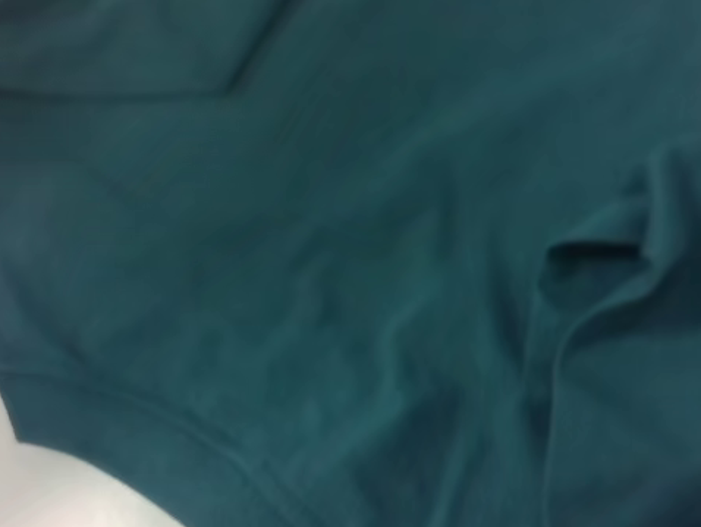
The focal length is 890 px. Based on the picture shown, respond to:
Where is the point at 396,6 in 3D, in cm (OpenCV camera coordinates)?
(1.6, -9.1, 31.6)

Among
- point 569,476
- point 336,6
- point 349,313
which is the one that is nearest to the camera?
point 569,476

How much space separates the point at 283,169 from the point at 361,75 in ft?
0.141

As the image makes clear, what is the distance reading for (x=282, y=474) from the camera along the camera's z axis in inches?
10.33

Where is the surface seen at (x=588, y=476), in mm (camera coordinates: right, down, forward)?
(63, 56, 233)

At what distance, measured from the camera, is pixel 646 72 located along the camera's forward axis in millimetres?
278

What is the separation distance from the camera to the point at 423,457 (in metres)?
0.253

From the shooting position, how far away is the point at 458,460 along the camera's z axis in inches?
9.84

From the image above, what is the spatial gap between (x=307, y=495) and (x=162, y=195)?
12.0cm

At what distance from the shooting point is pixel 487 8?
11.99 inches

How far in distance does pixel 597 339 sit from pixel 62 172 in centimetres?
20.2

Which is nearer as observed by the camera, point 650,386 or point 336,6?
point 650,386

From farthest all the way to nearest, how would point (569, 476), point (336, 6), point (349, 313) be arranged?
point (336, 6) → point (349, 313) → point (569, 476)

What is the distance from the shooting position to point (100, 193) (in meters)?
0.322

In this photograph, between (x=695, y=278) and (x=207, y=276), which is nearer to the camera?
(x=695, y=278)

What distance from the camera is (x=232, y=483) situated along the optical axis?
0.265 m

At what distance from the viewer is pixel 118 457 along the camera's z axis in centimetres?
28.2

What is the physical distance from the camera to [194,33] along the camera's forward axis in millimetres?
339

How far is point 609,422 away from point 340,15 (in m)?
0.173

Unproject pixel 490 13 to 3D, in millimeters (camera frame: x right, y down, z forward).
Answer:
(48, -85, 303)

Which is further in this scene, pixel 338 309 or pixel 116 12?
pixel 116 12

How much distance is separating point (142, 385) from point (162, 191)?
0.070 metres

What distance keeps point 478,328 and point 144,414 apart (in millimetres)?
109
